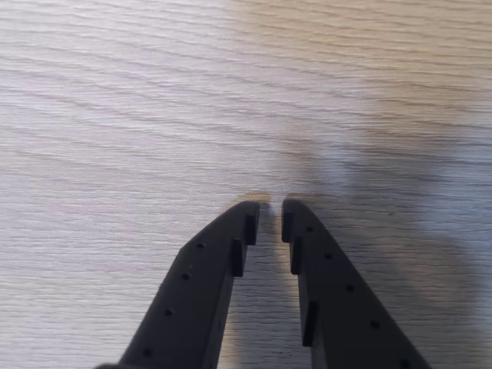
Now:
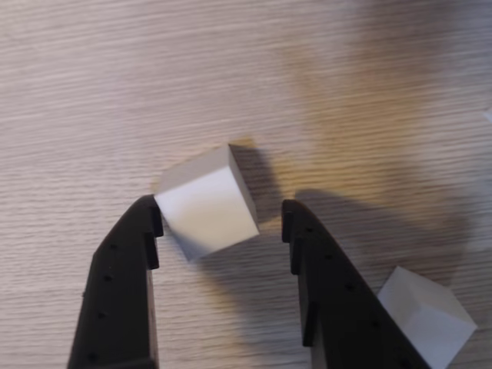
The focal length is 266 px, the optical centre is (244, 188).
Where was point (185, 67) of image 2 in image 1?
out of view
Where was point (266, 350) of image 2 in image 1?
[381, 174]
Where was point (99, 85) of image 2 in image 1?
out of view
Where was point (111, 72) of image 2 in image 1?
out of view
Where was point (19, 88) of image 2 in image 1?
out of view
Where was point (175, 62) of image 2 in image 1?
out of view
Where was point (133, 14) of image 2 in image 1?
out of view
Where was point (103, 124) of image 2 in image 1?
out of view
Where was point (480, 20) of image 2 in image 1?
out of view
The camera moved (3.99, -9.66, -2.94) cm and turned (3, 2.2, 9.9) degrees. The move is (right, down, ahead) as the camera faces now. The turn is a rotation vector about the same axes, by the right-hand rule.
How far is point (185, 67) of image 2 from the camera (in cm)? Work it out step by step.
Same point in image 1: out of view, so can't triangulate
Depth by eye ≈ 11.9 cm
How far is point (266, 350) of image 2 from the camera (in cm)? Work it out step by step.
Same point in image 1: (381, 174)
Lens distortion: small
Without the rotation = (381, 174) rotated by (-3, -2.2, -9.9) degrees = (365, 166)
Shift in y = 166 − 350 = -184 px
Pixels from centre = 166 − 188 = -22 px
Depth = (focal length × move down − pixels from centre × move ahead) / shift = (266 × (-9.66) − (-22) × (-2.94)) / (-184) = (-2569.56 − 64.68) / (-184) = -2634.24 / (-184) = 14.3 cm
